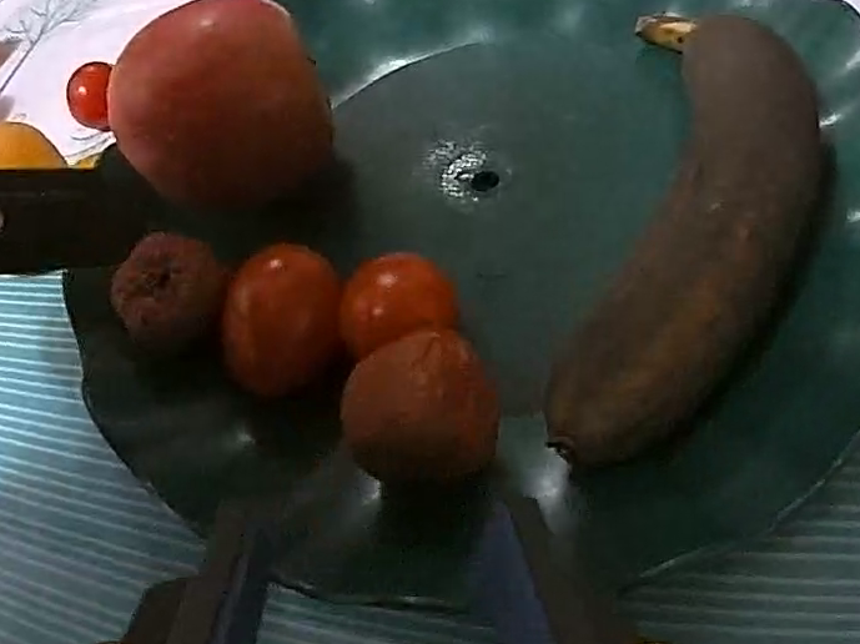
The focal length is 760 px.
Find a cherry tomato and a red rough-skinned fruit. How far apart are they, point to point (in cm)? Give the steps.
Cherry tomato: at (282, 308), depth ~ 17.2 cm
Red rough-skinned fruit: at (220, 111), depth ~ 18.1 cm
Gap in the image plane ~ 5.2 cm
Depth gap = 18.1 - 17.2 = 0.9 cm
Total distance = sqrt(gap in the image plane**2 + depth gap**2) = sqrt(5.2**2 + 0.9**2) = 5.3 cm
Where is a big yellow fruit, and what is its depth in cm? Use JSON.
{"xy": [4, 145], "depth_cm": 22.9}
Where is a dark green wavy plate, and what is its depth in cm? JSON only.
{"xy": [511, 134], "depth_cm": 21.8}
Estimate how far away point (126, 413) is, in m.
0.17
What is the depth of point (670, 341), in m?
0.14
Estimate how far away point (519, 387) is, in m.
0.17
